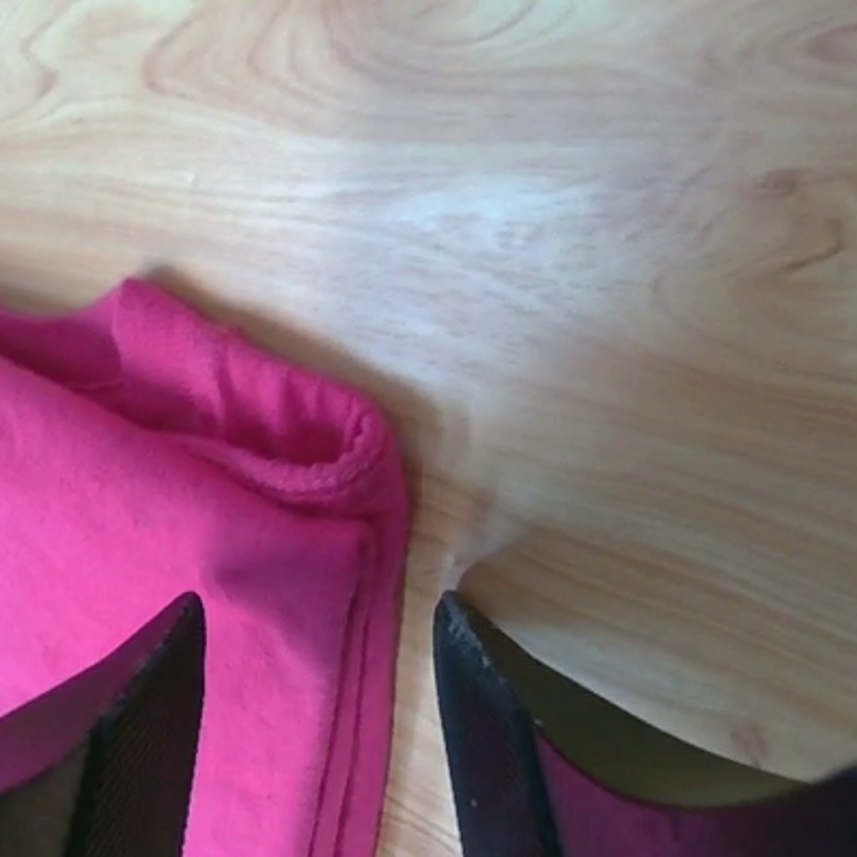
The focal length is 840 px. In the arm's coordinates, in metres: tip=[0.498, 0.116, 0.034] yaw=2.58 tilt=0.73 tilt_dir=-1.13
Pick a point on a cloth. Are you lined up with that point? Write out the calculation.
Cloth: pixel (7, 483)
Where the gripper would land if lowered straight down: (320, 614)
Gap right in the image ≈ -0.071 m
Gap up in the image ≈ 0.011 m
Image right, in the arm's axes = (cos(yaw), sin(yaw)) = (cos(2.58), sin(2.58)) = (-0.846, 0.533)
Image up, in the arm's axes = (-sin(yaw), cos(yaw)) = (-0.533, -0.846)
Move = gap right × image right + gap up × image up = -0.071 × (-0.846, 0.533) + 0.011 × (-0.533, -0.846) = (0.054, -0.047) m
Goal = tip + move = (0.498, 0.116) + (0.054, -0.047) = (0.552, 0.069) m
Distance to move = √(0.054² + (-0.047)²) = 0.072 m
Lined up (within 0.02 m)? 0.072 ≥ 0.02, so no
